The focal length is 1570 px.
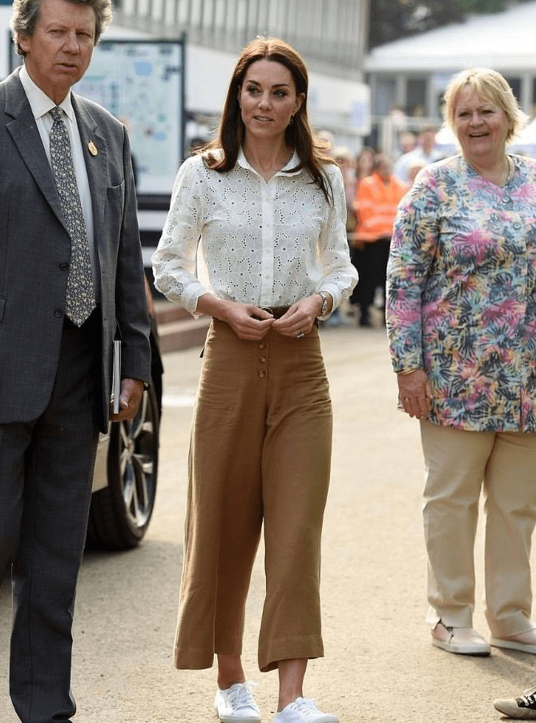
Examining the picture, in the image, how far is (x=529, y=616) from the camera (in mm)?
5832

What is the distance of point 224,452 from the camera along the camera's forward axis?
15.7ft

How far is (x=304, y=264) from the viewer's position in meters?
4.81

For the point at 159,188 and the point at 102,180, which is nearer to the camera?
the point at 102,180

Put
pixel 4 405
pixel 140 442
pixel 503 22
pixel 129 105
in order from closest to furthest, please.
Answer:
pixel 4 405
pixel 140 442
pixel 129 105
pixel 503 22

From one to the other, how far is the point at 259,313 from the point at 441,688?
150cm

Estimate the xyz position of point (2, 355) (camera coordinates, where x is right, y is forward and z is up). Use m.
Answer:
(-0.70, 4.13, 0.02)

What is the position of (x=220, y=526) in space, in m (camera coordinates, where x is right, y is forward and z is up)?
(-0.15, 4.83, -0.51)

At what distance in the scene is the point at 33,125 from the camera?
4.15 m

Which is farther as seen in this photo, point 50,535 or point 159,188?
point 159,188

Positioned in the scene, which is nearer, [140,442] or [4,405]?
[4,405]

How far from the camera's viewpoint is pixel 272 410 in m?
4.77

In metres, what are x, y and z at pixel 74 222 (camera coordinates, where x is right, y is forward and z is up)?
(-0.52, 4.20, 0.37)

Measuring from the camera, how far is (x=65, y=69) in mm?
4146

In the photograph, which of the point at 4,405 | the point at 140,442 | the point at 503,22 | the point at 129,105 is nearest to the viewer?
the point at 4,405

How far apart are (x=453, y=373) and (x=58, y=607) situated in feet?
6.34

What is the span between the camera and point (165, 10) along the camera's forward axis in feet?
111

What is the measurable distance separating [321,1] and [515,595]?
144 feet

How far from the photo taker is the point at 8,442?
4169 mm

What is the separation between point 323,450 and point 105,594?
2009 mm

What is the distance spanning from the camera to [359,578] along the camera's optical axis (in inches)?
268

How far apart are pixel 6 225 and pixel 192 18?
32408 millimetres

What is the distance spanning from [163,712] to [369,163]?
642 inches
